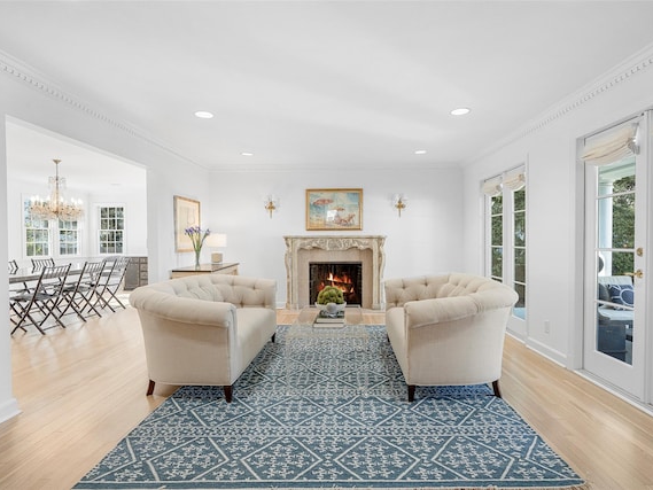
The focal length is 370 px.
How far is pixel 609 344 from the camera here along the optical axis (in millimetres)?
2983

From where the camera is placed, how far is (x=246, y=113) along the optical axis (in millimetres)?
3734

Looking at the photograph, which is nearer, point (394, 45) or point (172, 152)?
point (394, 45)

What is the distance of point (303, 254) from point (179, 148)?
258cm

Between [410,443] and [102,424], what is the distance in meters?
2.00

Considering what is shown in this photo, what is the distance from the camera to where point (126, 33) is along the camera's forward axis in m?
2.31

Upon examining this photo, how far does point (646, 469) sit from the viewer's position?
188 cm

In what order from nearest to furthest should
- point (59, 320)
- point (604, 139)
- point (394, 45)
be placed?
1. point (394, 45)
2. point (604, 139)
3. point (59, 320)

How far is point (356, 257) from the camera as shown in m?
6.44

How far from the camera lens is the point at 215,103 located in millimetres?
3489

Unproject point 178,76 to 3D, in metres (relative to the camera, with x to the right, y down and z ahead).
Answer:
(-1.15, -1.32, 2.90)

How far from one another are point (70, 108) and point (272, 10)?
2.30 m

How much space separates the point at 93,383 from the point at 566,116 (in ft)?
16.0

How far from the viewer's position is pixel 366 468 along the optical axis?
192 centimetres

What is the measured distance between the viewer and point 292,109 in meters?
3.64

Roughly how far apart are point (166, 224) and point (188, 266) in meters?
0.85

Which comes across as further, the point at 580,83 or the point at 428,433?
the point at 580,83

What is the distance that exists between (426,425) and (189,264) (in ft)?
15.0

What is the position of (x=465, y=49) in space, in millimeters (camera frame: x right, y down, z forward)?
(939, -1315, 2443)

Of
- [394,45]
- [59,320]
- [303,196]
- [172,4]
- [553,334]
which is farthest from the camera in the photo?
[303,196]

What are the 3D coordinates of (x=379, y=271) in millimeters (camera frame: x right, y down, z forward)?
(923, 459, 6330)

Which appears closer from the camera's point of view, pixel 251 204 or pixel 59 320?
pixel 59 320

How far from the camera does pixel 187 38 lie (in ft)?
7.71
